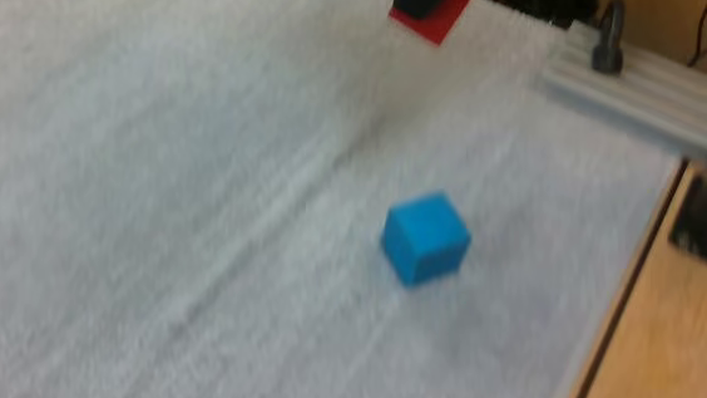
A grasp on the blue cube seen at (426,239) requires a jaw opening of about 5.5 centimeters.
